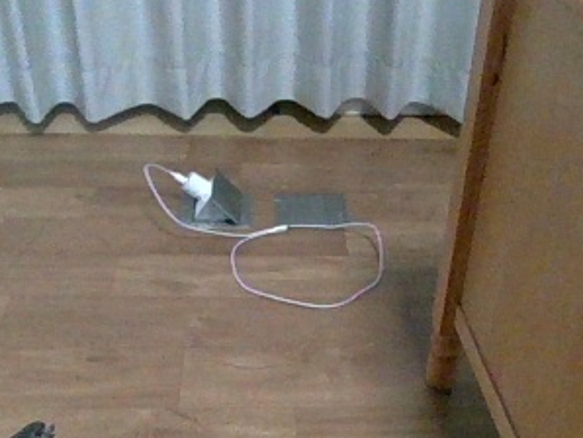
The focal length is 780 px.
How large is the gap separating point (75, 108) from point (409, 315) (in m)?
0.976

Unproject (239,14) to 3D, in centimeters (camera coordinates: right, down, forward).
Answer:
(-10.5, -41.0, 163.0)

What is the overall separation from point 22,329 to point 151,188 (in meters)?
0.466

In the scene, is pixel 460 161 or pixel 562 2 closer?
pixel 562 2

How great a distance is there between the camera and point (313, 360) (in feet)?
3.297

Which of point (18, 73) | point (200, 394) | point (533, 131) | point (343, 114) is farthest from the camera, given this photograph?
point (343, 114)

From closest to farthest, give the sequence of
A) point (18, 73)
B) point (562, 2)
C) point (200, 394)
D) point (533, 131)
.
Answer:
1. point (562, 2)
2. point (533, 131)
3. point (200, 394)
4. point (18, 73)

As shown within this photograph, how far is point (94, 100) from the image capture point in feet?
5.513

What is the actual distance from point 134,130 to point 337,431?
40.07 inches

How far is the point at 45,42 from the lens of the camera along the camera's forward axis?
5.307ft

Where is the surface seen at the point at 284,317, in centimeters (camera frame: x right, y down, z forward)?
(-1.0, 14.0, 109.2)

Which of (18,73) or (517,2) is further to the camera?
(18,73)

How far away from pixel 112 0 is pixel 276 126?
43.4 centimetres

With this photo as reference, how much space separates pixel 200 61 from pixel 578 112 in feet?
4.010

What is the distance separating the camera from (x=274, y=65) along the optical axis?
1.683 m

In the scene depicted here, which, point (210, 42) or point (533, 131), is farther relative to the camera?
point (210, 42)

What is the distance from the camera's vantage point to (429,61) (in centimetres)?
170.1

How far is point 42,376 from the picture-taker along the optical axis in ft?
3.162

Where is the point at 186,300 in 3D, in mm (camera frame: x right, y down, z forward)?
(-151, 119, 1127)

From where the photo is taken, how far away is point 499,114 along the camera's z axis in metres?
0.723

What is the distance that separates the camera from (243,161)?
1591 millimetres

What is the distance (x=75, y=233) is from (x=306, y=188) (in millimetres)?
436

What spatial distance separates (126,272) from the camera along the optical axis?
1.191 m
